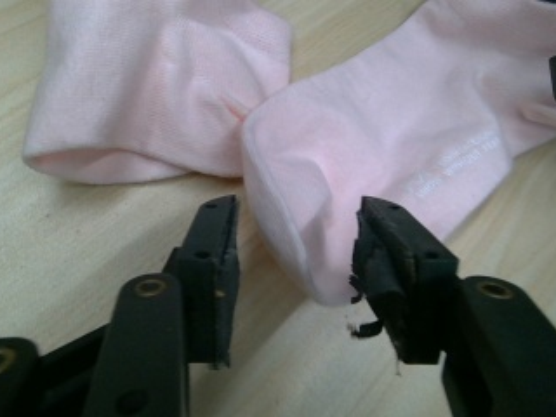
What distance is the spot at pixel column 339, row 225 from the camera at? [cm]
11.3
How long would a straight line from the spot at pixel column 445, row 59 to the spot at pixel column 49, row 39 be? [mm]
154
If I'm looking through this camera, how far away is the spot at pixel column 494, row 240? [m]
0.153
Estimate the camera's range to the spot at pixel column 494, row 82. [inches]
6.4
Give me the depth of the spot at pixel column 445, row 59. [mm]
168
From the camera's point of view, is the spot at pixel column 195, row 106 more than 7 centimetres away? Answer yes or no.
Yes
